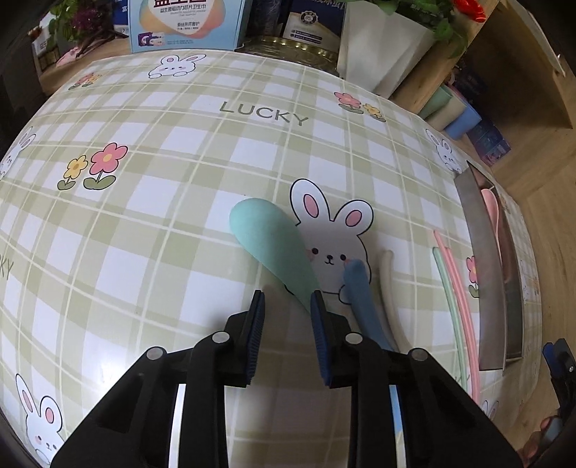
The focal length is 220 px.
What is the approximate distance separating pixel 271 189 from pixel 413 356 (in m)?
0.142

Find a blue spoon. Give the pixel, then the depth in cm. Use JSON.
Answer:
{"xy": [360, 295], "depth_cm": 14.3}

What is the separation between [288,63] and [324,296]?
345 millimetres

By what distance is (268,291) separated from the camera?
135mm

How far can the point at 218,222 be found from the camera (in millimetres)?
144

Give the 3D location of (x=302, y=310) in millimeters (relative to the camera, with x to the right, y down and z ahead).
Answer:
(10, 45, 135)

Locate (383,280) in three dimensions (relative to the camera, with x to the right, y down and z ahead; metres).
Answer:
(0.075, 0.032, 0.158)

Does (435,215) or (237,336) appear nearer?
(237,336)

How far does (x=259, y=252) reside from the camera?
0.452 ft

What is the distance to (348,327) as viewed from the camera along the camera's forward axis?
0.288 feet

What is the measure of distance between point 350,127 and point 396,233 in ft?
0.448

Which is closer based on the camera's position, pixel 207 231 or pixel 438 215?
pixel 207 231

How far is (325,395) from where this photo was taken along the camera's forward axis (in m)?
0.115

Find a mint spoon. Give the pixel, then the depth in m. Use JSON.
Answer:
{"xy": [274, 245], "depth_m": 0.138}

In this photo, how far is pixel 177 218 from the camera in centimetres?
13.8

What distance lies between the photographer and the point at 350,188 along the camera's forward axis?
187 millimetres

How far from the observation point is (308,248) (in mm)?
153

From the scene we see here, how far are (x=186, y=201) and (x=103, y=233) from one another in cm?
6.9
